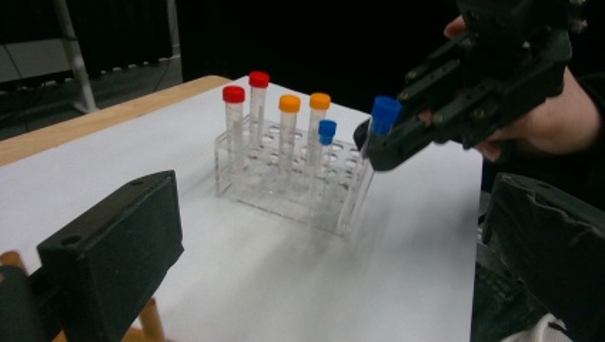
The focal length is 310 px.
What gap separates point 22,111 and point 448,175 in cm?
207.4

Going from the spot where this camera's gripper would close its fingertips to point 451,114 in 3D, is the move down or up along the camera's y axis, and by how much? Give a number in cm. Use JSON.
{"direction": "up", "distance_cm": 4.2}

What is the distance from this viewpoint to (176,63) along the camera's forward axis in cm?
252.9

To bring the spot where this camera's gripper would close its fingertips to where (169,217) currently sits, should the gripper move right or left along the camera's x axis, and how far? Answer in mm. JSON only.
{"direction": "left", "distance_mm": 44}

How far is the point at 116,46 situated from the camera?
213.9 cm

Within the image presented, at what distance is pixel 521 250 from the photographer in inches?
2.99

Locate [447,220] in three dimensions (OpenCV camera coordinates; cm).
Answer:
(17.3, 5.8, 36.9)

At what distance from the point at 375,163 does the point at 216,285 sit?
0.170 meters

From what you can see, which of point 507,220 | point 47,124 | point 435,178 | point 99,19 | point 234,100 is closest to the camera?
point 507,220

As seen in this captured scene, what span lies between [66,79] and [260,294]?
234.9 cm

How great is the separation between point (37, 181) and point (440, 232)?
45.0cm

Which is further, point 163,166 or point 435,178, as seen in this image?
point 435,178

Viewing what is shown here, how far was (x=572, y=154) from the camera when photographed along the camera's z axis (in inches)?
9.27

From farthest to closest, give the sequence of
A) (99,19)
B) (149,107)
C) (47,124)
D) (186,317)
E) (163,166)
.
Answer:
(99,19) → (47,124) → (149,107) → (163,166) → (186,317)

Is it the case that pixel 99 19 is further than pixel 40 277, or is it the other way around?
pixel 99 19

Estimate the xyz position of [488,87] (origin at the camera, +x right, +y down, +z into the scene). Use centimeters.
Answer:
(11.5, -5.2, 18.9)

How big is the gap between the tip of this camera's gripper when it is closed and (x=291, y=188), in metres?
0.200

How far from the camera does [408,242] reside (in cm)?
33.0

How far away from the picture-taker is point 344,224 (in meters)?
0.313

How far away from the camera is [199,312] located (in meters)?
0.241

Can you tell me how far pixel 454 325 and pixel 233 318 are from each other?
0.182 meters

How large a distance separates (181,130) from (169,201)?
1.378 ft

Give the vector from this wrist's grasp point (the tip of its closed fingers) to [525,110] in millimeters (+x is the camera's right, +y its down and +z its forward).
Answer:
(128, -45, 76)

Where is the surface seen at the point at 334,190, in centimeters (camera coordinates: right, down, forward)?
(3.1, 1.8, 29.7)

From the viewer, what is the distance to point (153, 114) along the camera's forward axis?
494 mm

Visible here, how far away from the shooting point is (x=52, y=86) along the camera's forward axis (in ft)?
6.232

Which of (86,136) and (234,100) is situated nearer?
(234,100)
